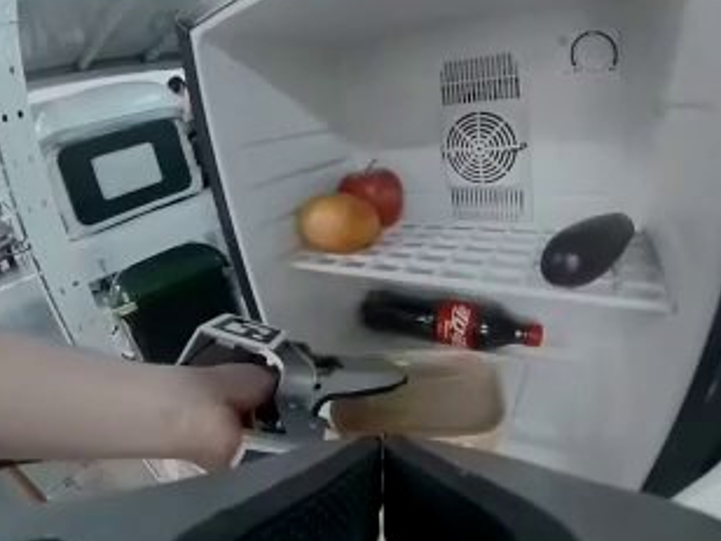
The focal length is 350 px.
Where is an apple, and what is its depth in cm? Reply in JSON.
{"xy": [375, 193], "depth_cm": 39.6}
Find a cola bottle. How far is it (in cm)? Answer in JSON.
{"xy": [455, 322], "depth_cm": 42.7}
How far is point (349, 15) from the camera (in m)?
0.274
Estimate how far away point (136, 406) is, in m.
0.189
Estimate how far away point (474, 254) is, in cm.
32.2
